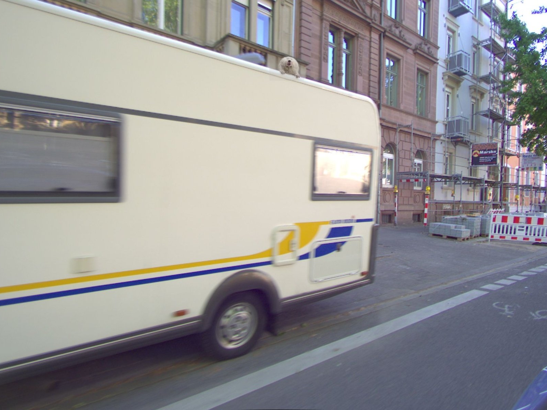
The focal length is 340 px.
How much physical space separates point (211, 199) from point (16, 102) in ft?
4.84

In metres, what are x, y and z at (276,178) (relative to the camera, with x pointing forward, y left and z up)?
(3.41, -0.03, 0.25)

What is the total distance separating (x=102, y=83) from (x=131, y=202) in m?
0.85

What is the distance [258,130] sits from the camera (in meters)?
3.25

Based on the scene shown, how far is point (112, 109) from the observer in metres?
2.45

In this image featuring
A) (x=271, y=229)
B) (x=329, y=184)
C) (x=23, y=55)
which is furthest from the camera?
(x=329, y=184)

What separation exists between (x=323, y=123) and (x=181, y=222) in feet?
6.21

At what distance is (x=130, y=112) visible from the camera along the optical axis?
101 inches

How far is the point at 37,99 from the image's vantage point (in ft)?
7.12

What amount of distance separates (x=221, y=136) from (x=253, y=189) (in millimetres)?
579

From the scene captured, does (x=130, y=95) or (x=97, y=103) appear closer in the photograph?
(x=97, y=103)

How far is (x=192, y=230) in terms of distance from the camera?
2.92 m

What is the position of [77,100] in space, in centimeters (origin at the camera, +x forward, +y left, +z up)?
(230, 132, 68)

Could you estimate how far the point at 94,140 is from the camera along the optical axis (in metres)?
2.44

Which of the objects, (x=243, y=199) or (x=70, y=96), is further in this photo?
(x=243, y=199)

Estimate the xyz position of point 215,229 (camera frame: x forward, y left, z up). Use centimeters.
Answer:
(307, 52, -21)

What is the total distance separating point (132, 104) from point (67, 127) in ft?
1.53

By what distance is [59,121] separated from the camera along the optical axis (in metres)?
2.35

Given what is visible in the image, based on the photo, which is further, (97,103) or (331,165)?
(331,165)

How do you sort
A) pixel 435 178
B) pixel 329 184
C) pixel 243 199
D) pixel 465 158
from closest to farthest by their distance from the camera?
pixel 243 199 → pixel 329 184 → pixel 435 178 → pixel 465 158

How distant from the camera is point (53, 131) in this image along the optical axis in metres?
2.29

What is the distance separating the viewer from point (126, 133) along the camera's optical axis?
2526mm

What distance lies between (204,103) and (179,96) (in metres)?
0.22
